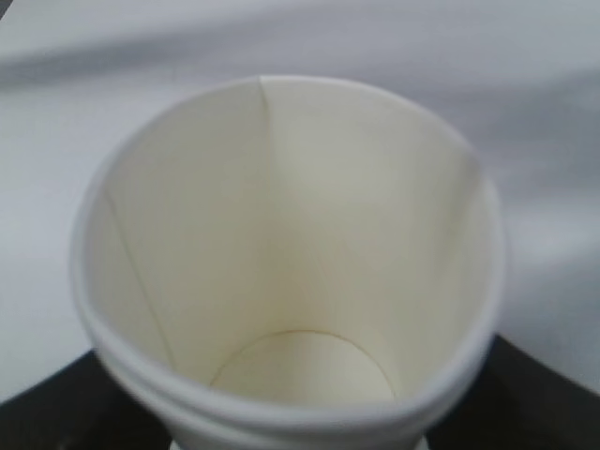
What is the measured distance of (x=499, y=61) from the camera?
34.1 cm

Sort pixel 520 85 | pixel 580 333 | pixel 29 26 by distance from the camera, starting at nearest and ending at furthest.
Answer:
pixel 580 333, pixel 520 85, pixel 29 26

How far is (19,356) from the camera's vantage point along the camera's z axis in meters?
0.203

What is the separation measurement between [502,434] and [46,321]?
0.213 meters

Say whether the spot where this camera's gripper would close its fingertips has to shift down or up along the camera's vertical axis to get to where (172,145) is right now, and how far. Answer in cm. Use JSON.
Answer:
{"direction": "up", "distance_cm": 3.7}

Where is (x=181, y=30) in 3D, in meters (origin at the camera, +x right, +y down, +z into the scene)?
(-0.113, -0.167, 0.435)

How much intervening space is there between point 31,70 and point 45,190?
0.187 metres

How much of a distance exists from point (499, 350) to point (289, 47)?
0.348 meters

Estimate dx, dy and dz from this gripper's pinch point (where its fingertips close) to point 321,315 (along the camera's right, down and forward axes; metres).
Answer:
(0.007, 0.007, 0.016)

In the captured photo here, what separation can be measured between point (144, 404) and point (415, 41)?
1.193 ft

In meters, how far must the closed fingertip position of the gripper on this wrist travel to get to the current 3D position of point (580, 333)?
0.127

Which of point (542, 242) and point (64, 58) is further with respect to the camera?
point (64, 58)

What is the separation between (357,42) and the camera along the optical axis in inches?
15.19

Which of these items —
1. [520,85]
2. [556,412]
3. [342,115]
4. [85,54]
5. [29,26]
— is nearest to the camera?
[556,412]

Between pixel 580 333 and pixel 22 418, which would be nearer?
pixel 22 418

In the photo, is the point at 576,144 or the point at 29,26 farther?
the point at 29,26

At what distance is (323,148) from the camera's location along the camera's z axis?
0.101m

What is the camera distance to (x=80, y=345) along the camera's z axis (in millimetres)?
205

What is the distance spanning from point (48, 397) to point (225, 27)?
1.351 feet

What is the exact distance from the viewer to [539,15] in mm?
375

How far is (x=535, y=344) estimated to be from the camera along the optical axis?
7.04 inches

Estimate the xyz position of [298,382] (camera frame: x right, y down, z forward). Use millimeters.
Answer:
(-1, 50, 132)

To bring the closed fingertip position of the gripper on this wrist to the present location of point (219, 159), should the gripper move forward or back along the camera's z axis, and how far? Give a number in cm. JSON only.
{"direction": "back", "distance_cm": 2.3}

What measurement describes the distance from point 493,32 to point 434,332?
0.347m

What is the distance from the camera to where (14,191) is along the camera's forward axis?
0.287 m

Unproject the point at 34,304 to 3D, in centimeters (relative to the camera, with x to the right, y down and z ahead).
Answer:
(-12.9, 4.7, 22.4)

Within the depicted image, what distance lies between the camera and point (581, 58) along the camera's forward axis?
0.323 m
